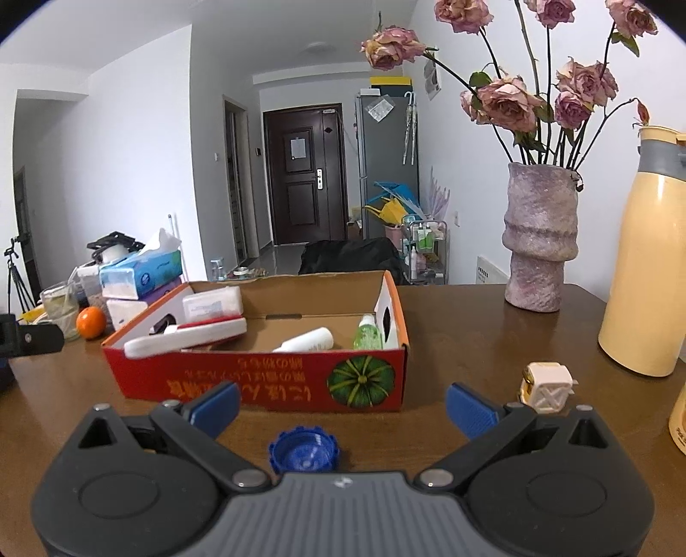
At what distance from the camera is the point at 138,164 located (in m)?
2.28

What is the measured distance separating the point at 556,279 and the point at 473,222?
1.15m

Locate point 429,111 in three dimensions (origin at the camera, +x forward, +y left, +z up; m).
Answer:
(2.021, -0.646, 1.505)

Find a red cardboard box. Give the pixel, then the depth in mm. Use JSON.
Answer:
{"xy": [266, 381], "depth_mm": 278}

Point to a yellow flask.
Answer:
(648, 257)

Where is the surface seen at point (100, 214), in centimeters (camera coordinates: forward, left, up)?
(244.2, 248.2, 97.4)

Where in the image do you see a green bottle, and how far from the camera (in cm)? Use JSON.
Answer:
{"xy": [368, 332], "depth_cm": 36.8}

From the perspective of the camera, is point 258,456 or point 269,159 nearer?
point 258,456

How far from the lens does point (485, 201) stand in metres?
1.29

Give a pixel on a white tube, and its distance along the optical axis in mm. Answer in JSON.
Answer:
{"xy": [307, 341], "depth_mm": 370}

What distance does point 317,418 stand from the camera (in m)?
0.29

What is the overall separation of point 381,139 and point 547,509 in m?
3.09

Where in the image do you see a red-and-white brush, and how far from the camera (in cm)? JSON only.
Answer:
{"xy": [189, 336], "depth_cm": 29.8}

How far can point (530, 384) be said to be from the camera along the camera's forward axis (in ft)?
0.85

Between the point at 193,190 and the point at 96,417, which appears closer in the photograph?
the point at 96,417

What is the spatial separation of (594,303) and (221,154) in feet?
11.40

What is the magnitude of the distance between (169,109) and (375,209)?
212.0cm

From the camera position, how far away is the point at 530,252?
1.405 feet

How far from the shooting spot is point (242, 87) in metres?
3.29

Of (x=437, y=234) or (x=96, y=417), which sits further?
(x=437, y=234)

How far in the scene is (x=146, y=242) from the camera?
101.24 inches

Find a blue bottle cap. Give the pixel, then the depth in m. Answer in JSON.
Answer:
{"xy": [305, 450], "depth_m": 0.238}

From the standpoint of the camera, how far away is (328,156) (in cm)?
429.1
